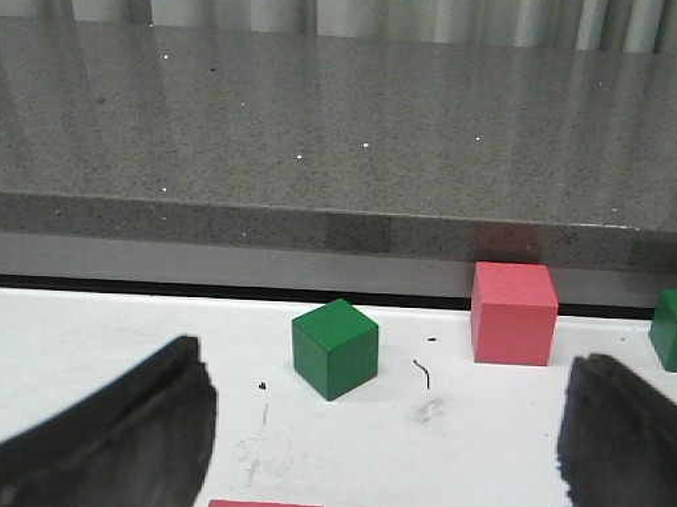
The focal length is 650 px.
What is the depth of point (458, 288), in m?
0.58
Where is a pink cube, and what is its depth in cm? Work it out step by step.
Position in the image: (513, 300)
Endpoints: (512, 362), (516, 264)
Size in pixels = sqrt((516 - 512)^2 + (362 - 264)^2) = 98 px
Physical size ≈ 8.0 cm
Distance from the camera = focal length * physical size / size in pixels = 650 * 8.0 / 98 = 53.1 cm
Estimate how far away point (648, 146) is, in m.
0.71
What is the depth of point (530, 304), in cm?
49.6
